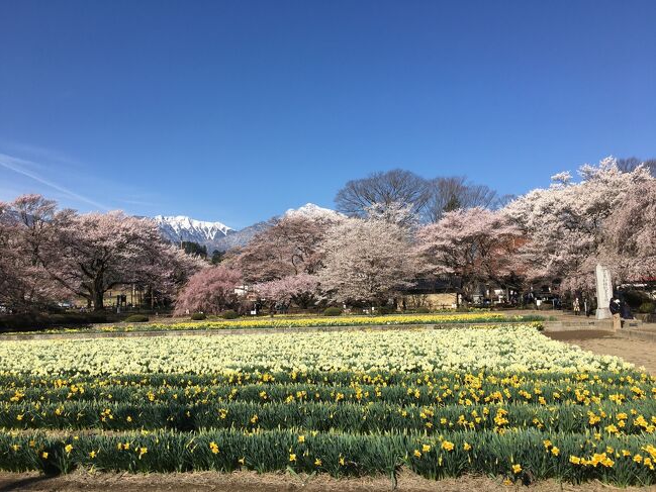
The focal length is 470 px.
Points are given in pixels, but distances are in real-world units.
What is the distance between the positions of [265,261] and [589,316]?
2682 cm

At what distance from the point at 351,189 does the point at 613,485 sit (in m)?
46.1

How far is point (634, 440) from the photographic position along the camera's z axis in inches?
157

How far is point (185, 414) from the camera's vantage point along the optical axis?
573 centimetres

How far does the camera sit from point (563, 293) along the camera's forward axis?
94.3 ft

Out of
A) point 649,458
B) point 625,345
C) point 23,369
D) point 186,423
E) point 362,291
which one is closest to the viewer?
point 649,458

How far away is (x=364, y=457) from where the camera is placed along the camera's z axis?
4180 mm

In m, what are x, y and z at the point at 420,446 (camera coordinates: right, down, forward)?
(0.84, 1.81, 4.21)

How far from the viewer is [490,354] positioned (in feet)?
31.3

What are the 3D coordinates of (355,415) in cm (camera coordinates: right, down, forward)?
(31, 194, 532)

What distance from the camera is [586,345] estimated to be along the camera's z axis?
41.2 feet

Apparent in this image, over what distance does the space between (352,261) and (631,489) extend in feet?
97.1

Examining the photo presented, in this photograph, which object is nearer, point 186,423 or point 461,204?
point 186,423

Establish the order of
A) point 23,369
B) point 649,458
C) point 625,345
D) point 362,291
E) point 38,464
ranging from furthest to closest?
point 362,291 → point 625,345 → point 23,369 → point 38,464 → point 649,458

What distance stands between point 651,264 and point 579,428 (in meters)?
16.3

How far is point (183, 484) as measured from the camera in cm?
432

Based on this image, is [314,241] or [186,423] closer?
[186,423]

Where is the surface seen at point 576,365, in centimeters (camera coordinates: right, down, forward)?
(433, 208, 811)

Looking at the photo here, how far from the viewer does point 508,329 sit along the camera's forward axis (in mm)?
14966

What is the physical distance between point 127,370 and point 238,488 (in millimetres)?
6031

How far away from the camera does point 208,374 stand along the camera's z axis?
8380mm

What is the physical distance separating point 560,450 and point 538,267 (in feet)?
105

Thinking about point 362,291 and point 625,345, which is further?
point 362,291
